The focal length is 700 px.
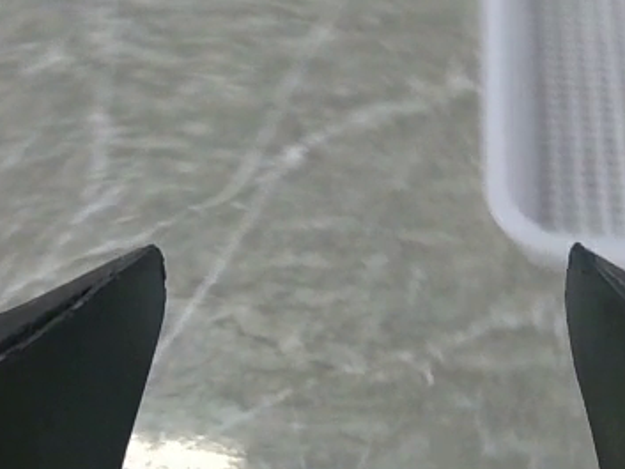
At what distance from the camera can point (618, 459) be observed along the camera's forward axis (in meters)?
0.11

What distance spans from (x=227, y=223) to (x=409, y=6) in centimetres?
23.9

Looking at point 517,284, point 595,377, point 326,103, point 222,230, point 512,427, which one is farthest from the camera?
point 326,103

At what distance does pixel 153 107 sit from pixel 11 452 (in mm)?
463

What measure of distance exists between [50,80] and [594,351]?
1.711 feet

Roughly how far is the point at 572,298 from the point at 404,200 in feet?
1.12

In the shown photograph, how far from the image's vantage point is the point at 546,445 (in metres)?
0.40

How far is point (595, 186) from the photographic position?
18.39 inches

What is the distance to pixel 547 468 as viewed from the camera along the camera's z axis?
39.3 centimetres

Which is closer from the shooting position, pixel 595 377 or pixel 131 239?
pixel 595 377

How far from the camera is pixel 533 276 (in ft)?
1.46

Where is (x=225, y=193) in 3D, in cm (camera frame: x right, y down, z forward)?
(-5.9, -2.9, 49.5)

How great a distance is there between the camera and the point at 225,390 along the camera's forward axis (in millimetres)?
433

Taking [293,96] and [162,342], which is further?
[293,96]

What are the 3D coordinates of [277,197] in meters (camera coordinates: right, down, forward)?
(-0.024, -0.026, 0.490)

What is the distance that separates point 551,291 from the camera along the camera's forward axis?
43.8cm

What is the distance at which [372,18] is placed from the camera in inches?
21.91

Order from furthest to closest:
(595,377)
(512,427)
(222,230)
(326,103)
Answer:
1. (326,103)
2. (222,230)
3. (512,427)
4. (595,377)

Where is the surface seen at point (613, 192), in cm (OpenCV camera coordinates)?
(20.9, -2.9, 46.4)

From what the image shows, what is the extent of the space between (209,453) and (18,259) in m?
0.19

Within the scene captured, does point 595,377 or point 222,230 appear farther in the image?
point 222,230

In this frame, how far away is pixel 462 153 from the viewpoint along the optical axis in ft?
1.61

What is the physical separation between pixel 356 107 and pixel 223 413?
0.775ft
